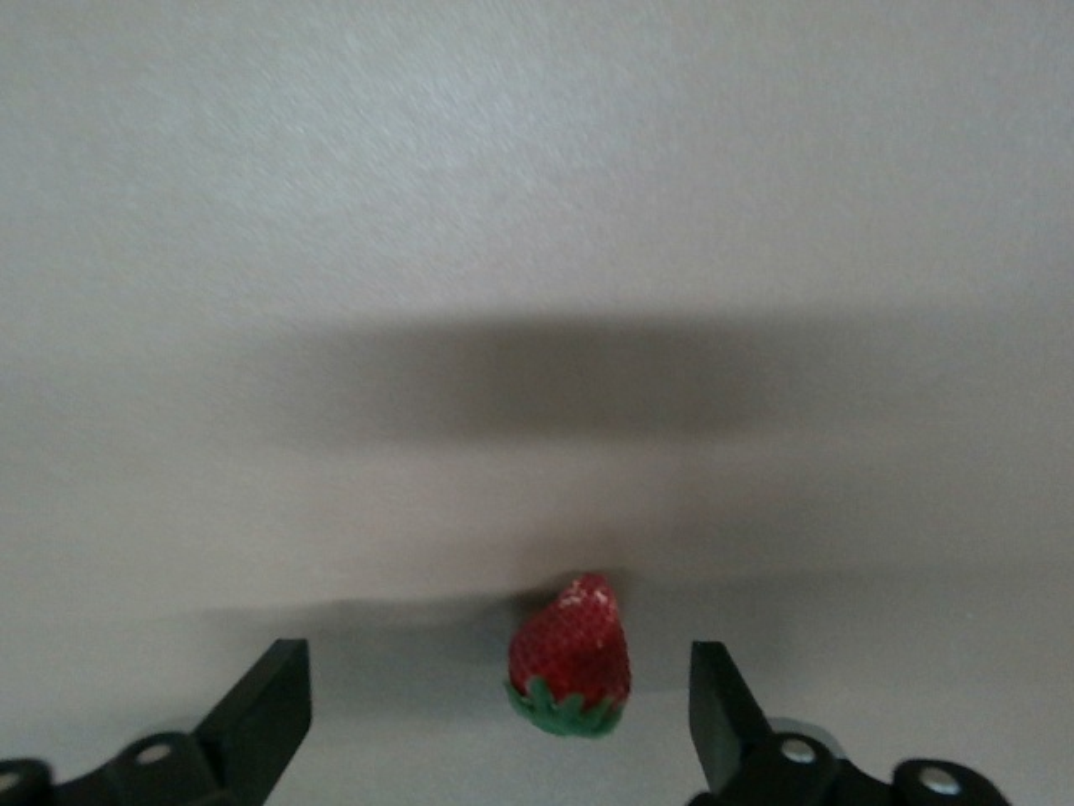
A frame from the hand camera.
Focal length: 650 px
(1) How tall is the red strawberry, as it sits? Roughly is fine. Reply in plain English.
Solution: It's 1 in tall.
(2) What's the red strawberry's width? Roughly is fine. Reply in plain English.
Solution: The red strawberry: about 1 in.
